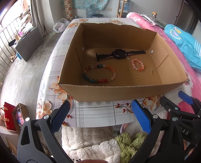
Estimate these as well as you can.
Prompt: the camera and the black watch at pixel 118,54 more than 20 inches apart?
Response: no

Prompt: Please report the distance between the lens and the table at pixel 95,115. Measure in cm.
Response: Estimated at 18 centimetres.

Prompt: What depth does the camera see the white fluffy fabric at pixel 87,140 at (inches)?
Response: 7 inches.

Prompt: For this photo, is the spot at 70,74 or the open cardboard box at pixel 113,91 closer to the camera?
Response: The open cardboard box at pixel 113,91 sits closer.

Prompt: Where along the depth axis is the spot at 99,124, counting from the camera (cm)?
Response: Roughly 17 centimetres.

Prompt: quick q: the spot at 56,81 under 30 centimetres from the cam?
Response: yes

